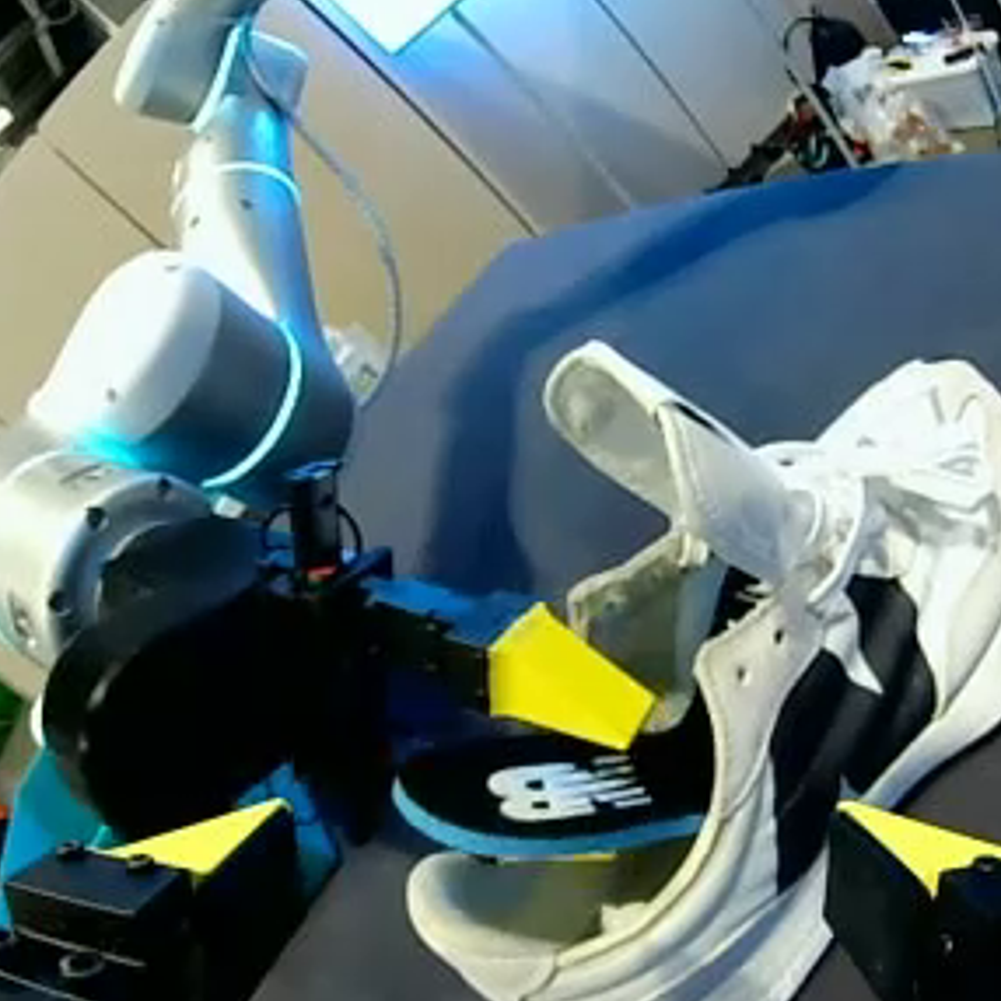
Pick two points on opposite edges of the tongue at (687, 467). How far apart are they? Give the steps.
True size: about 7.9 cm
Edge pixels: (556, 366), (800, 555)
Size in pixels = sqrt((800 - 556)^2 + (555 - 366)^2) = 309 px
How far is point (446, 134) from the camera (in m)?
1.991
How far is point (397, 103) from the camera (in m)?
1.884
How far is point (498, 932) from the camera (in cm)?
18.3
